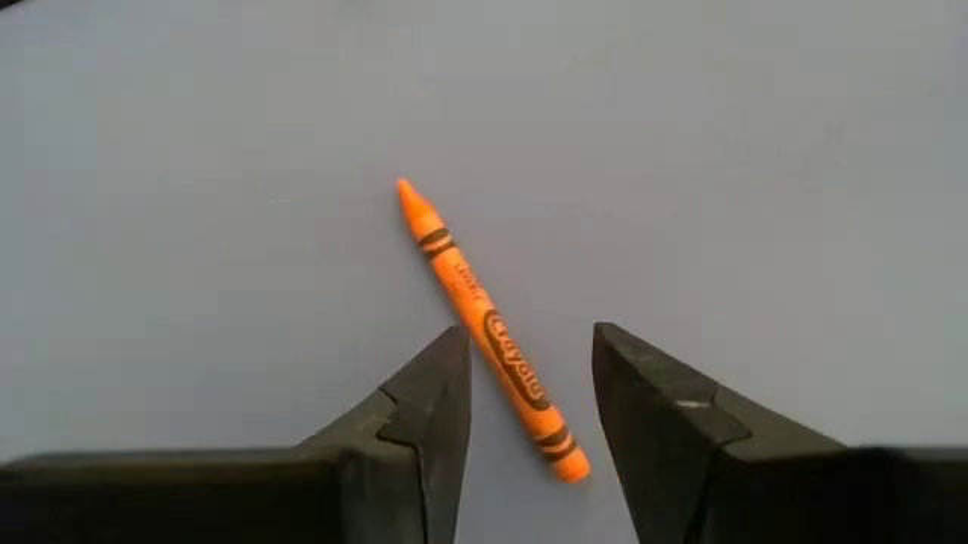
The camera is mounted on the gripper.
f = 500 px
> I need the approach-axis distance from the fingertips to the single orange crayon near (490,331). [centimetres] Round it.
2
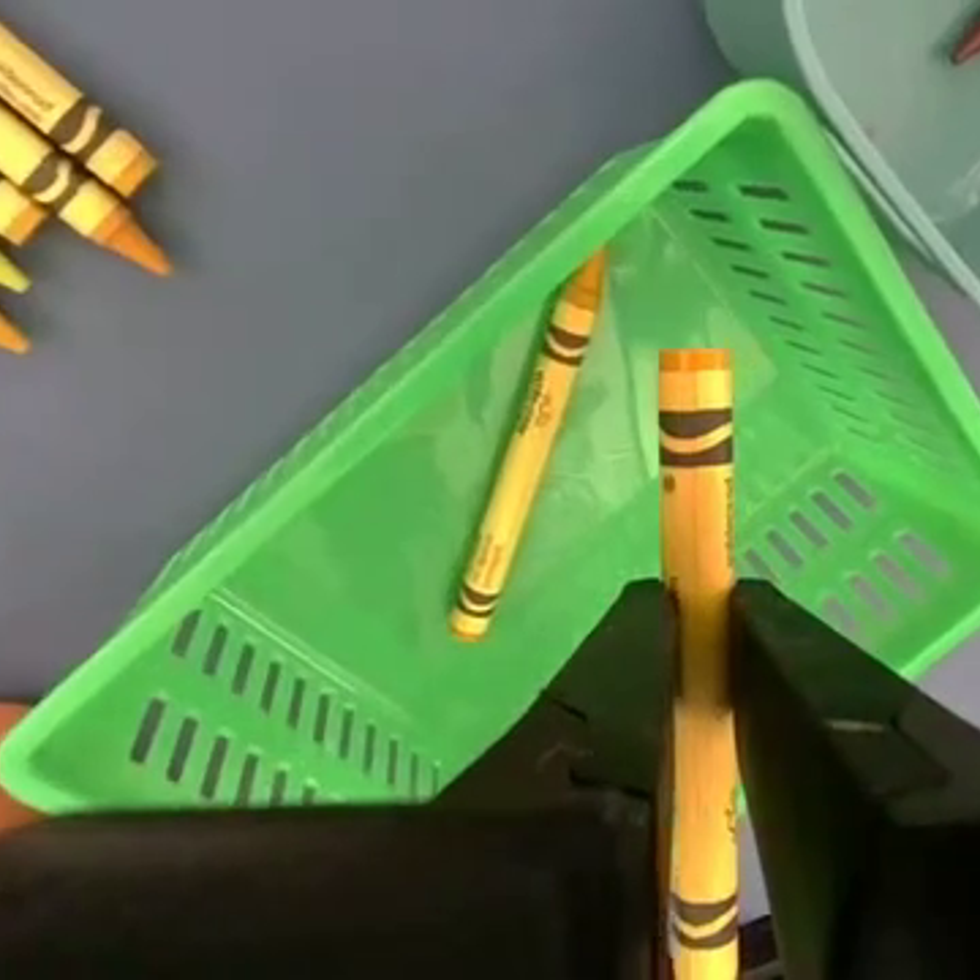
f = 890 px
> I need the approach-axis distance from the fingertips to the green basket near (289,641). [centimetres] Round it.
7
